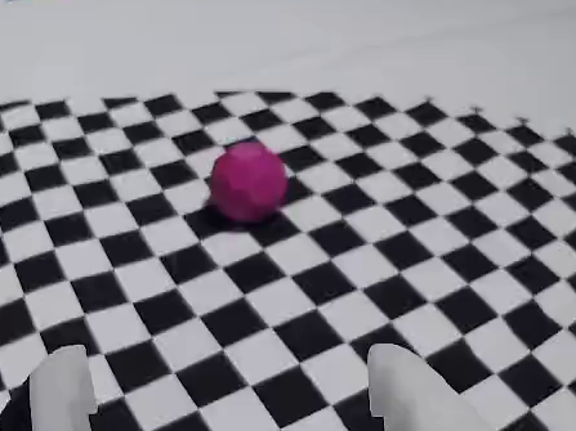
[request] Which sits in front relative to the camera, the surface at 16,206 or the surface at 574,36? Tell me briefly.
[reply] Should be the surface at 16,206.
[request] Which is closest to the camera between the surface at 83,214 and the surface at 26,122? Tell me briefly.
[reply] The surface at 83,214 sits closer.
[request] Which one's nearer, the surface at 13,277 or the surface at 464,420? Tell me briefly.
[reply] The surface at 464,420 is in front.
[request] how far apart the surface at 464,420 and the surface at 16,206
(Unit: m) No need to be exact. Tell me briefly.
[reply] Around 0.26 meters.
